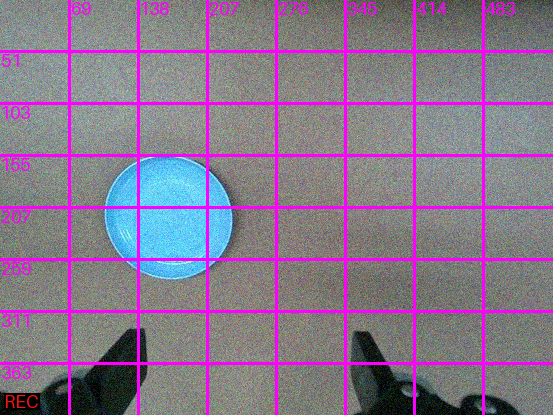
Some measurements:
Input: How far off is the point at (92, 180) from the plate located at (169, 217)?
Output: 13.6 centimetres.
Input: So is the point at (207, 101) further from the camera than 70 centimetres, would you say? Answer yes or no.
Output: No.
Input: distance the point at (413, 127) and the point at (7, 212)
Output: 67.0 centimetres.
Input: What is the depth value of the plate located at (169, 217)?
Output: 56.4 centimetres.
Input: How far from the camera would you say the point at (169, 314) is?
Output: 59.8 centimetres.
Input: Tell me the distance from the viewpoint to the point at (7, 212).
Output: 55.9 centimetres.
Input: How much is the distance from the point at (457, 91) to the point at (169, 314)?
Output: 60.1 centimetres.
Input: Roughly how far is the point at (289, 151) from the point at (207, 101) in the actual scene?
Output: 15.0 centimetres.
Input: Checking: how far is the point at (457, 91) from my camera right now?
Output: 55.6 centimetres.
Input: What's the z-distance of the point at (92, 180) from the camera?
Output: 55.7 centimetres.
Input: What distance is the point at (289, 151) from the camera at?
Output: 56.1 centimetres.
